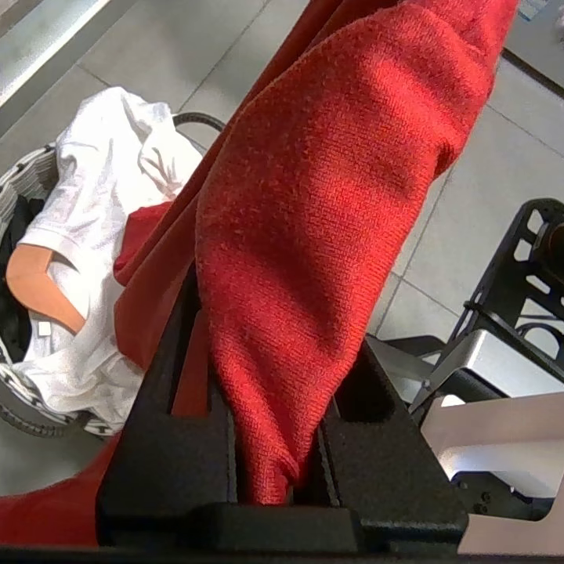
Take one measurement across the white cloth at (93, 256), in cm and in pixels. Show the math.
Physical size ~ 40.6 cm
Opposite edges: (53, 410), (137, 96)
Size in pixels = sqrt((137 - 53)**2 + (410 - 96)**2) = 325 px
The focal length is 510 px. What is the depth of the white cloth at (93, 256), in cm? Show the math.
Distance from the camera = focal length * physical size / size in pixels = 510 * 40.6 / 325 = 63.7 cm
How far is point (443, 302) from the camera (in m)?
1.156
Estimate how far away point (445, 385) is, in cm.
55.0
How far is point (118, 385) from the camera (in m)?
0.587
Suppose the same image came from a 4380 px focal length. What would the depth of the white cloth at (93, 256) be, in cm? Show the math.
Distance from the camera = focal length * physical size / size in pixels = 4380 * 40.6 / 325 = 547.2 cm
